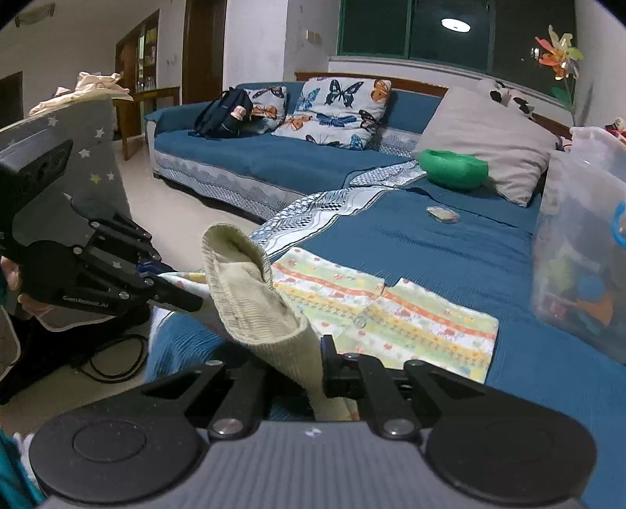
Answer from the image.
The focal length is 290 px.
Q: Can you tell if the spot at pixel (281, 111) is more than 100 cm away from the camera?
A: Yes.
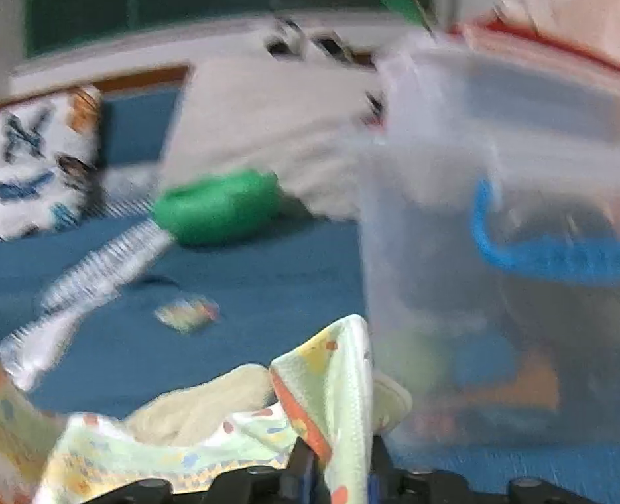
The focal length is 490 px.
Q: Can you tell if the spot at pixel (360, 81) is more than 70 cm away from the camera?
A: Yes.
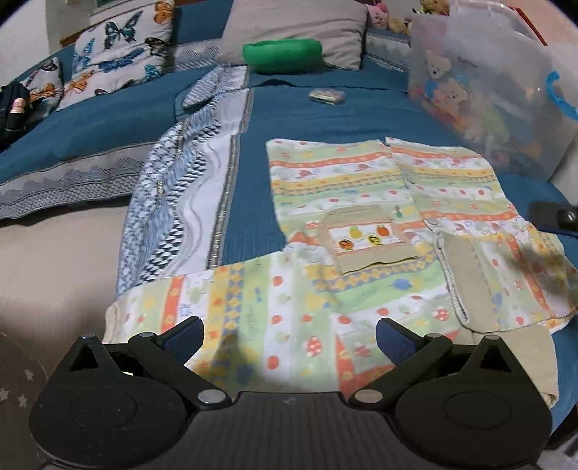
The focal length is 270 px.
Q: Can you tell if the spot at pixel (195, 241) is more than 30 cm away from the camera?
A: No.
